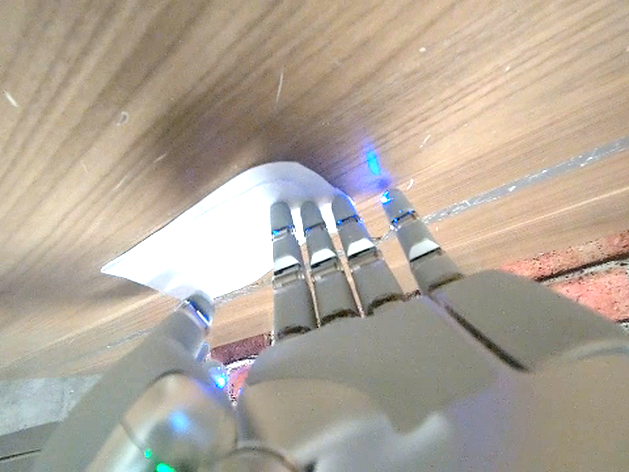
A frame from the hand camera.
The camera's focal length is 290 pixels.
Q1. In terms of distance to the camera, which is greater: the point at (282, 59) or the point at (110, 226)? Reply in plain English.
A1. The point at (110, 226), it's more distant.

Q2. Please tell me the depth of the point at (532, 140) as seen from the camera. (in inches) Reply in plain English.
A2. About 7.1in.

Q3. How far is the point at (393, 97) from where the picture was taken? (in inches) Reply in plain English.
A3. The camera is 5.1in from the point at (393, 97).

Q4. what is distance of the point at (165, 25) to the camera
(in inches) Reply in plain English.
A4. Depth: 3.4in.

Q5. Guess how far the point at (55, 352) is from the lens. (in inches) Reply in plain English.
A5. It's about 17.2in away.

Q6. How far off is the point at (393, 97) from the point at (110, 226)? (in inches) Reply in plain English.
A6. Close to 6.6in.

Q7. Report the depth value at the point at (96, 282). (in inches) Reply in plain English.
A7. It's roughly 9.1in from the lens.

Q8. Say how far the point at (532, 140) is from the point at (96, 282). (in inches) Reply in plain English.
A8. Approximately 12.8in.

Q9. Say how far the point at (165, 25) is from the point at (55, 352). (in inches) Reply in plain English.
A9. I get 22.5in.

